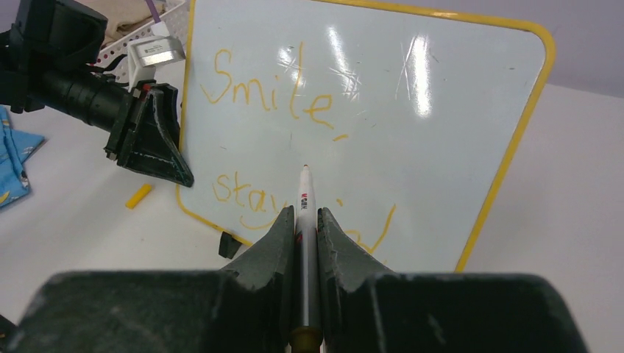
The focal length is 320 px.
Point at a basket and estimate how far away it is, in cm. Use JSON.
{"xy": [174, 18], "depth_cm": 67.5}
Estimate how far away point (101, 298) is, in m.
0.033
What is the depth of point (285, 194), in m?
0.355
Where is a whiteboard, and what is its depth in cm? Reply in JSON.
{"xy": [384, 97], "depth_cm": 28.4}
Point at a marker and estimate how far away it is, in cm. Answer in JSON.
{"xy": [306, 330], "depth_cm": 8.2}
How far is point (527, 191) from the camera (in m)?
0.443
